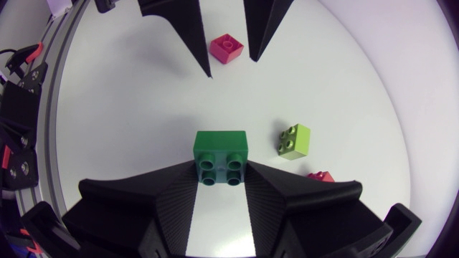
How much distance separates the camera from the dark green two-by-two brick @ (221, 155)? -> 3.9 in
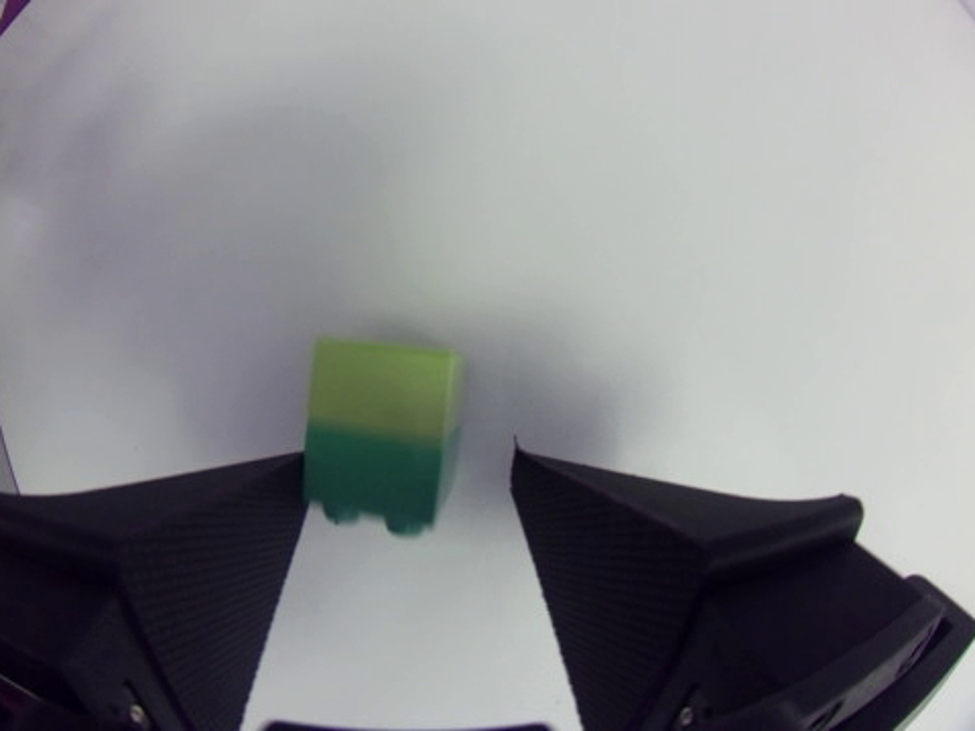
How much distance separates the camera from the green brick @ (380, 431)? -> 4.1 in
